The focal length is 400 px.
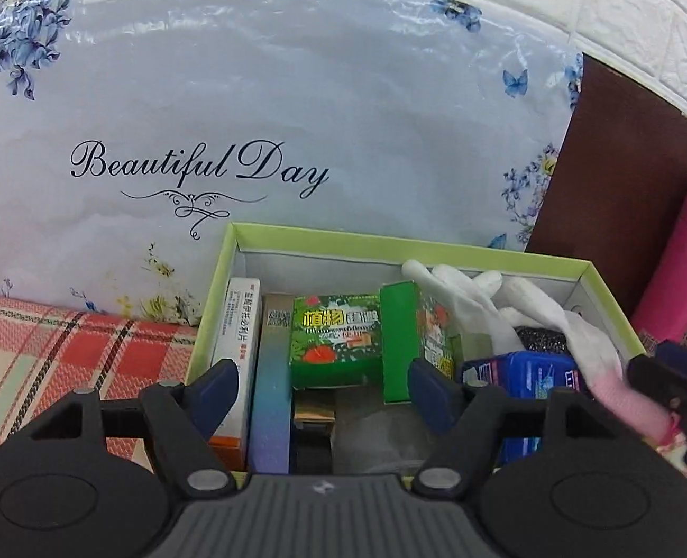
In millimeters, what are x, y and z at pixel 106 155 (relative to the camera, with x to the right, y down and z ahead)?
(-151, -78, 209)

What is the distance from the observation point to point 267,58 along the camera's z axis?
185 millimetres

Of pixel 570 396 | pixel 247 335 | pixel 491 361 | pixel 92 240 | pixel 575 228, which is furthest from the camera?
pixel 575 228

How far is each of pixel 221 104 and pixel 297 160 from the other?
0.056 meters

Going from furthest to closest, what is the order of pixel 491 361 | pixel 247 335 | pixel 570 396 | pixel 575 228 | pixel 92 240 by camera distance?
1. pixel 575 228
2. pixel 92 240
3. pixel 247 335
4. pixel 491 361
5. pixel 570 396

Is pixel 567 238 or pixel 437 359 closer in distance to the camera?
pixel 437 359

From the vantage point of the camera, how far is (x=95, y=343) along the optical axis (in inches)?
10.04

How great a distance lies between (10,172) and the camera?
20.0 cm

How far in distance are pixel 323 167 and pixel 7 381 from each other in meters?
0.277

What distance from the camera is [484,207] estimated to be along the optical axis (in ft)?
0.826

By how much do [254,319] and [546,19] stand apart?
0.268m

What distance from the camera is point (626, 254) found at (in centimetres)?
28.9

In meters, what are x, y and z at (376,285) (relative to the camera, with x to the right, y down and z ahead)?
(0.023, 0.004, 0.275)

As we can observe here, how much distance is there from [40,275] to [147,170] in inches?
6.11

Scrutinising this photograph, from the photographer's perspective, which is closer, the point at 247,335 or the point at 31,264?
the point at 247,335

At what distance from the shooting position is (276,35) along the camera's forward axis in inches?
7.01

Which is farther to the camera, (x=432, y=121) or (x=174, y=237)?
(x=174, y=237)

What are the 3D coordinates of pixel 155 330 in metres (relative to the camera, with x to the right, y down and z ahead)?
(-0.146, 0.041, 0.281)

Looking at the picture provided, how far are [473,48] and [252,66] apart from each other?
124 millimetres

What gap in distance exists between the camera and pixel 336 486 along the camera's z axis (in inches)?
2.39

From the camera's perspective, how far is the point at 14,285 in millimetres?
266

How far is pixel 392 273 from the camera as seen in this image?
27.0 cm

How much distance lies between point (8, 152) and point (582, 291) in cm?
45.0
